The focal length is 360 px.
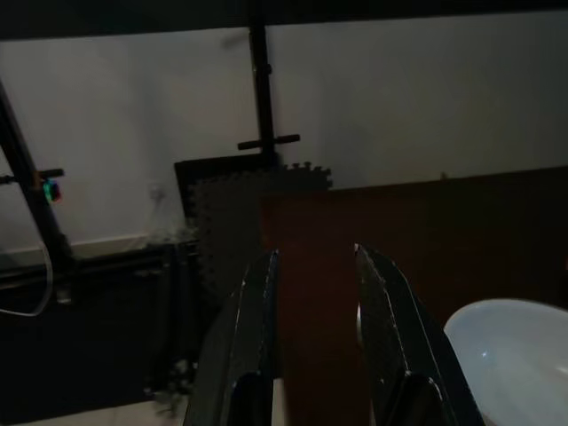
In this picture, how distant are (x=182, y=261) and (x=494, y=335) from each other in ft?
3.95

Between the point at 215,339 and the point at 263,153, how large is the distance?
1.30 metres

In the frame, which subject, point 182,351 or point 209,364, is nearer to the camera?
point 209,364

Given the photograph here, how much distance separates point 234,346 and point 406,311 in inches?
1.47

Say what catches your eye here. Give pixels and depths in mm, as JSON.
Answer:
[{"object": "bowl", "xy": [510, 355], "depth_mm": 302}]

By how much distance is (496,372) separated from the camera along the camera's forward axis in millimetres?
292

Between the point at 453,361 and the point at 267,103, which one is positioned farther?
the point at 267,103

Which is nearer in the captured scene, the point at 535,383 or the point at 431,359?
the point at 431,359

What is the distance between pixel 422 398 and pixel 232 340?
0.04 meters

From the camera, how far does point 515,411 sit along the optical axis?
0.27 meters

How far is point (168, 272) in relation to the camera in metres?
1.28

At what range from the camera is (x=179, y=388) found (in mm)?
948

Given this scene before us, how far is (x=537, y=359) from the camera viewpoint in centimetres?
29.8

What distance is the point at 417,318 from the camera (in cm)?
7.8

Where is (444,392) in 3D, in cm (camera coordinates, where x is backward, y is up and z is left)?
(-6.4, -3.2, -2.7)

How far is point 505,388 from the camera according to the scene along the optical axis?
11.08 inches

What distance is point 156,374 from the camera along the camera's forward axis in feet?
3.12

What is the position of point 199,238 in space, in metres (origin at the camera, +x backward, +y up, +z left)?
(-1.304, -0.094, 0.323)
